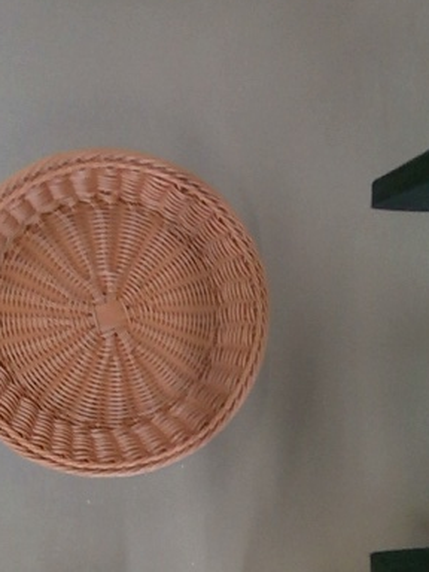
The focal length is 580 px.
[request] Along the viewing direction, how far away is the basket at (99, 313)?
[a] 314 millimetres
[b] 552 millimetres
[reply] [b]
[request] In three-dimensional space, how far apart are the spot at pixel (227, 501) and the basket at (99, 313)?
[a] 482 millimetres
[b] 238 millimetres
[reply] [b]
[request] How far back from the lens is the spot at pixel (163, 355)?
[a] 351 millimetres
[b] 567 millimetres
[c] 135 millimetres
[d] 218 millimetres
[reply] [b]
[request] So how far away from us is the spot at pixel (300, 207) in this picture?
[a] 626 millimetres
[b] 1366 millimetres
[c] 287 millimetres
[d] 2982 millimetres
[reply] [a]
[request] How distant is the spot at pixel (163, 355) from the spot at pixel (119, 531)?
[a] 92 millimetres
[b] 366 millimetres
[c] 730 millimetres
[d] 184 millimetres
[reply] [d]
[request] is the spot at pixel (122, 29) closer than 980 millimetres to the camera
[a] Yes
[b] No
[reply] [a]
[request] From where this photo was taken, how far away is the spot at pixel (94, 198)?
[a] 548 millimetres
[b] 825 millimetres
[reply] [a]
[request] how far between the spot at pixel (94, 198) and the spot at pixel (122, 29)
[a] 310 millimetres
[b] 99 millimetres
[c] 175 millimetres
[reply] [c]
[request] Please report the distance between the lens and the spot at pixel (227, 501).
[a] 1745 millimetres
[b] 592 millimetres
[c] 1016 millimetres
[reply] [b]
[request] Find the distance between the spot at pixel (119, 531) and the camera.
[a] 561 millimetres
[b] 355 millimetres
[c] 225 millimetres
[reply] [a]
